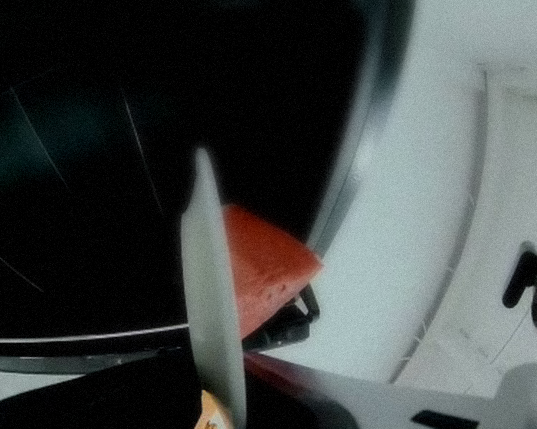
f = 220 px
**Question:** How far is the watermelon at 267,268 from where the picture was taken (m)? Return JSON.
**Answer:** {"answer_m": 0.111}

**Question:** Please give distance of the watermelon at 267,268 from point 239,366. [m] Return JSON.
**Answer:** {"answer_m": 0.054}

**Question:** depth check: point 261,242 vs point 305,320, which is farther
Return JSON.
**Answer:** {"answer": "point 305,320"}

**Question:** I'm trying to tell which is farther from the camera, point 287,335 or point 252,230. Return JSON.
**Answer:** {"answer": "point 287,335"}

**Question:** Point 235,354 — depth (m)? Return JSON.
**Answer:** {"answer_m": 0.063}

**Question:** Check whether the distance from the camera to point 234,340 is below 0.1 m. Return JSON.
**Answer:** {"answer": true}

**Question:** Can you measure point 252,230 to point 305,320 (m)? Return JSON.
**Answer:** {"answer_m": 0.211}

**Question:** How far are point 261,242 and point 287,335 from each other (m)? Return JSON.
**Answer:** {"answer_m": 0.212}

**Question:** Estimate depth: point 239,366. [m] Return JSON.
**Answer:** {"answer_m": 0.062}

